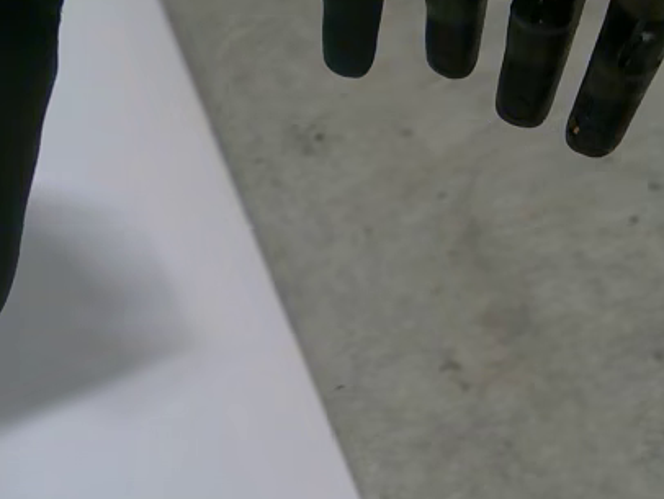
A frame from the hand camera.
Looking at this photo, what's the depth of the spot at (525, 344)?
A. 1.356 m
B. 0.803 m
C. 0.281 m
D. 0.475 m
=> D
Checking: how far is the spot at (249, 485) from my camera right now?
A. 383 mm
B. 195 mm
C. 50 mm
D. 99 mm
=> A
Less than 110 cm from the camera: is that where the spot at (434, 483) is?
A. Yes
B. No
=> A
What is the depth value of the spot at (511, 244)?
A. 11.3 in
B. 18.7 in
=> B
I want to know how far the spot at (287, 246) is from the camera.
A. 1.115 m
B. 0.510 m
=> B
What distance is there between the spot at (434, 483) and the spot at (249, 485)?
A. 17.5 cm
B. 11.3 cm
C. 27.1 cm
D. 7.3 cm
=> A
